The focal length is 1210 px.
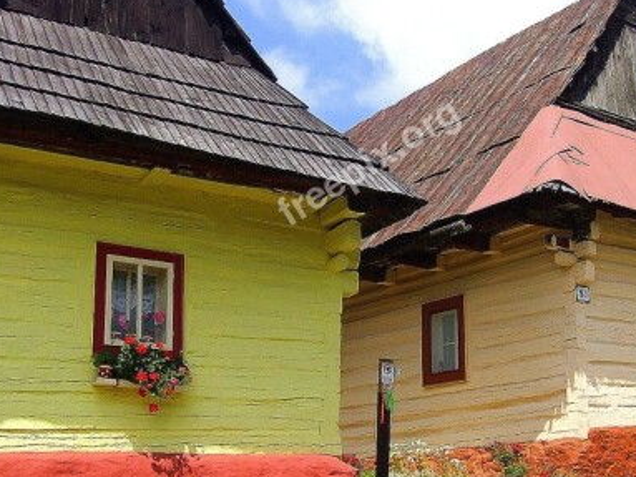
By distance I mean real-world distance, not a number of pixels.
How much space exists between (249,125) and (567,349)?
499 centimetres

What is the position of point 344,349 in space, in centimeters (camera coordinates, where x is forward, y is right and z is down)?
(1825, 40, 167)

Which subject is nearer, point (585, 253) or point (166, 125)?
point (166, 125)

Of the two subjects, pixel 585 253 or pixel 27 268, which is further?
pixel 585 253

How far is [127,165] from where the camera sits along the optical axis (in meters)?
10.8

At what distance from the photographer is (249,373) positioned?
11.4 m

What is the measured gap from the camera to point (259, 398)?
11.4m

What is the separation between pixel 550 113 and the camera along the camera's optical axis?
15.7m

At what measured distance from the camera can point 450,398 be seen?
15.8 m

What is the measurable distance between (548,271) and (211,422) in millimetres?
5230

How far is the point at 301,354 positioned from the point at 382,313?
18.7 ft

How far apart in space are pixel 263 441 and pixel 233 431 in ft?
1.08

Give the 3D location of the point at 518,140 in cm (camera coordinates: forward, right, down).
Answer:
(1541, 259, -126)

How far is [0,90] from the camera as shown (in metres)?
9.93

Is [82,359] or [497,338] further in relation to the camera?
[497,338]

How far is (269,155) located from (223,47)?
228 centimetres

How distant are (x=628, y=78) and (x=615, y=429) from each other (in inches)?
219

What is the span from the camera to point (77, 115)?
10.0 meters

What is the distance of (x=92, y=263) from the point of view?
1084 centimetres

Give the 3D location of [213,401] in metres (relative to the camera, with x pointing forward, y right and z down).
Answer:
(11.15, -0.95, 1.48)

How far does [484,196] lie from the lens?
14.5m
